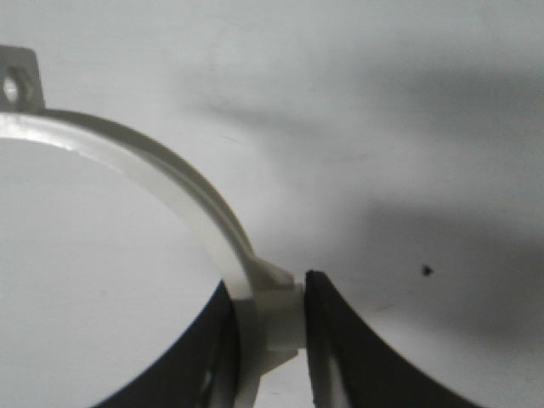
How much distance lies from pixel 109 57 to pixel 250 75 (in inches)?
2.57

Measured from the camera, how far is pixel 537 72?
0.560 feet

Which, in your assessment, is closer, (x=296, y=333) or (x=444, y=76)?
(x=296, y=333)

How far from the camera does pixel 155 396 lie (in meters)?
0.063

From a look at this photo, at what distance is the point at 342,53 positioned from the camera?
179mm

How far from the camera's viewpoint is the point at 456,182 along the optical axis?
7.25 inches

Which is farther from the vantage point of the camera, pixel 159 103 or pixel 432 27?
pixel 159 103

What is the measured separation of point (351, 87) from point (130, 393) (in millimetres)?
151

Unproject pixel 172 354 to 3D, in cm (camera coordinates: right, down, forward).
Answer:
(-1.8, 2.9, 7.7)

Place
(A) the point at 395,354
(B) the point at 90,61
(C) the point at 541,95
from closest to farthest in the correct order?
(A) the point at 395,354
(C) the point at 541,95
(B) the point at 90,61

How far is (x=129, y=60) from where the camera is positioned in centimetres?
19.1

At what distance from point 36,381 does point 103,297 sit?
2.64 inches

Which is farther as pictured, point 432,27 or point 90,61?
point 90,61

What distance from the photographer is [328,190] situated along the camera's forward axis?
192 mm

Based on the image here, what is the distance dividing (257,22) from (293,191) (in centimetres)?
7.6

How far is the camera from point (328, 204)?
19.4cm

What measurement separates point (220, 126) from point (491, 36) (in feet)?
0.389

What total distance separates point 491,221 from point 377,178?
5.3 cm

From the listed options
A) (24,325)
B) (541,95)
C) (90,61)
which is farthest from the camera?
(24,325)

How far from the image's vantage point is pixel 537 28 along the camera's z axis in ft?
0.550

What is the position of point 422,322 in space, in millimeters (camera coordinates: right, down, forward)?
(72, 61, 200)

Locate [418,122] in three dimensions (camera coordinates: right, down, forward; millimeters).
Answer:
(64, -31, 181)

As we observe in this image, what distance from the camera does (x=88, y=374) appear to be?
228mm
